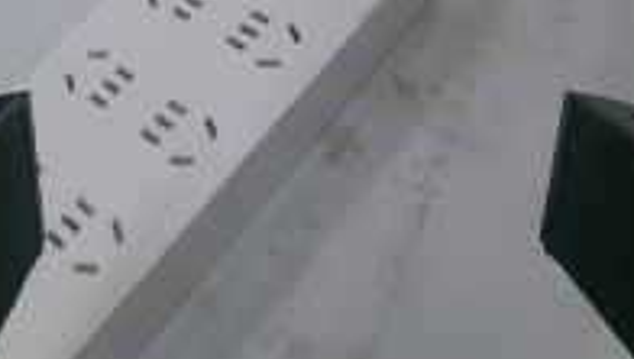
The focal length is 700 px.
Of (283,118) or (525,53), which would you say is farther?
(525,53)

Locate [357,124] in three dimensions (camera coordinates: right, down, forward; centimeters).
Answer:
(1.3, -1.9, 23.9)

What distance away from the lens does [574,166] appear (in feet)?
0.353

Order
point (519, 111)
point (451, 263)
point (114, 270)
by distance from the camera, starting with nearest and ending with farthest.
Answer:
point (114, 270) → point (451, 263) → point (519, 111)

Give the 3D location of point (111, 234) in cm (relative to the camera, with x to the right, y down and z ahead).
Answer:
(-5.9, 1.6, 19.7)

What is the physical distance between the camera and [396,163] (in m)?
0.231

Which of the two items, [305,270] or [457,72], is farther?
[457,72]

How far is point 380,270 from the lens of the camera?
0.214m

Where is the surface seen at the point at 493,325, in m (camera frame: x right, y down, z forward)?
(0.047, 0.039, 0.203)

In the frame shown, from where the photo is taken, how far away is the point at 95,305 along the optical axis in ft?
0.615

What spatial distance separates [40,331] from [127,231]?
0.036m

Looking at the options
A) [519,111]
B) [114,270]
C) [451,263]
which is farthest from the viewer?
[519,111]

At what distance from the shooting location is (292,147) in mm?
225

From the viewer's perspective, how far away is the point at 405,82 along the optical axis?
245 millimetres

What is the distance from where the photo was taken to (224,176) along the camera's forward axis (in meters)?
0.203

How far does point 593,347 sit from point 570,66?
0.093 meters

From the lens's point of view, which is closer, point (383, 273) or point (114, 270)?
point (114, 270)

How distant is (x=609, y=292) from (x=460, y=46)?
6.41 inches

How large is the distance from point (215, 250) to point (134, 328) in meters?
0.034

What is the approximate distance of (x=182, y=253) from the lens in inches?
7.95

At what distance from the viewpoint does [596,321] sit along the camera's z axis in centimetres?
20.1

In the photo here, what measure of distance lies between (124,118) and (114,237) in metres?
0.041

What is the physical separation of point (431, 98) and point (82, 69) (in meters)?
0.119
